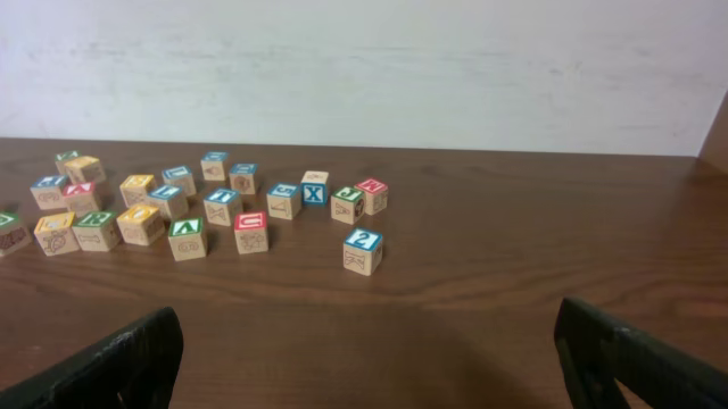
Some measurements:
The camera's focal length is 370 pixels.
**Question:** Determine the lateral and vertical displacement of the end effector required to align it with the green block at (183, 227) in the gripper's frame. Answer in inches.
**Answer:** Left 6.9 in / down 4.0 in

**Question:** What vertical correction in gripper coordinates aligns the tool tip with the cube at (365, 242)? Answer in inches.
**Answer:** Down 4.2 in

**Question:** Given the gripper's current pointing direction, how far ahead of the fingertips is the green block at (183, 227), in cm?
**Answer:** 24.6 cm

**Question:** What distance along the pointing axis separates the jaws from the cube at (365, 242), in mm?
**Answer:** 228 mm

